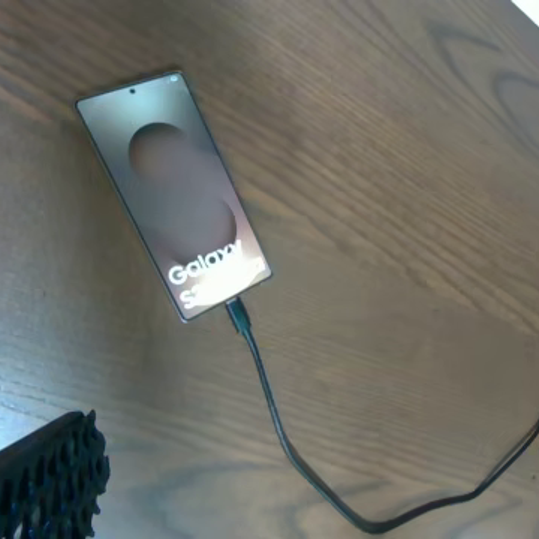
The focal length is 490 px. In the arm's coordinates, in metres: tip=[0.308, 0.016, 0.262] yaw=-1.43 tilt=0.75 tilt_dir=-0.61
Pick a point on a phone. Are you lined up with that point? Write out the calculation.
Phone: pixel (153, 141)
Where the gripper would land if lowered straight down: (114, 341)
Error right in the picture ≈ 0.017 m
Error up in the picture ≈ 0.136 m
Picture right, in the arm's axes = (cos(yaw), sin(yaw)) = (cos(-1.43), sin(-1.43)) = (0.140, -0.990)
Picture up, in the arm's axes = (-sin(yaw), cos(yaw)) = (0.990, 0.140)
Move = error right × picture right + error up × picture up = 0.017 × (0.140, -0.990) + 0.136 × (0.990, 0.140) = (0.137, 0.002) m
New position = tip + move = (0.308, 0.016) + (0.137, 0.002) = (0.445, 0.018) m
Length of the move = √(0.137² + 0.002²) = 0.137 m
Lined up (within 0.02 m)? 0.137 ≥ 0.02, so no
